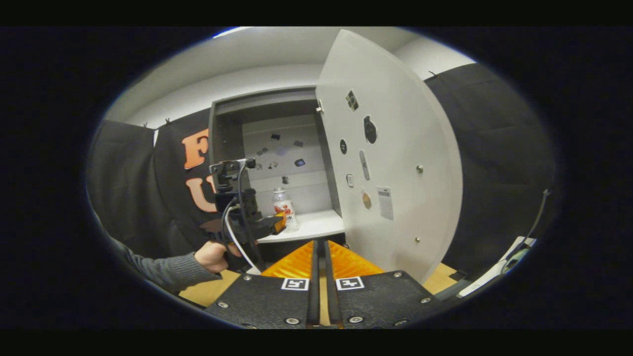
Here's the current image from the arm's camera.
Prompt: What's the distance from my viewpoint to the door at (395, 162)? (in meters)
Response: 0.173 m

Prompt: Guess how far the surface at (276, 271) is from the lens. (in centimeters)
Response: 8.6 cm

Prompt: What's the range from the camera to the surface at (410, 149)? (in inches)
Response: 5.5 in

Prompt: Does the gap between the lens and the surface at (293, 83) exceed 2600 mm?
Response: no

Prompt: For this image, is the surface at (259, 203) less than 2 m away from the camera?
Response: yes

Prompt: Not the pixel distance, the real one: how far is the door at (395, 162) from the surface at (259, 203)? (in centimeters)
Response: 75.9 cm

